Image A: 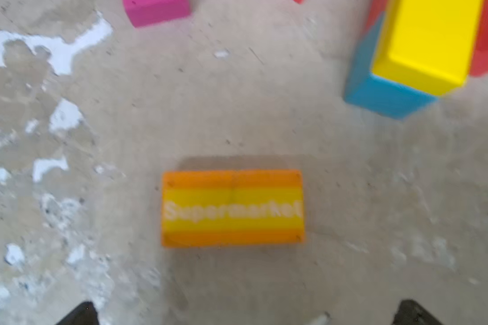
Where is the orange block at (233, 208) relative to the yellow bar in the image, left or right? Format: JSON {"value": "left"}
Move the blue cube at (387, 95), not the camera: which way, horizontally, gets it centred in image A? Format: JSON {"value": "left"}
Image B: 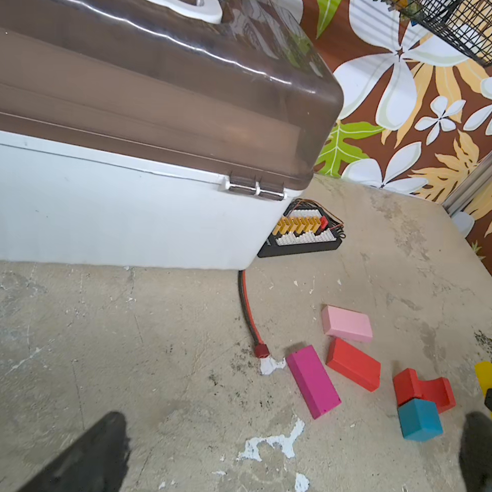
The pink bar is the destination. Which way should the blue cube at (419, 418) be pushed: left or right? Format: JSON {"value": "left"}
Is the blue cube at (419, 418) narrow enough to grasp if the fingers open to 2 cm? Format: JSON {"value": false}
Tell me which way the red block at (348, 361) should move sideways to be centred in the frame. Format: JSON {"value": "left"}
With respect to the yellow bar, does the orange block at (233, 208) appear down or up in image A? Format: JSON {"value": "down"}
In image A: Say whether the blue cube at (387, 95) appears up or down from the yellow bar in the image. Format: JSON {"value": "down"}
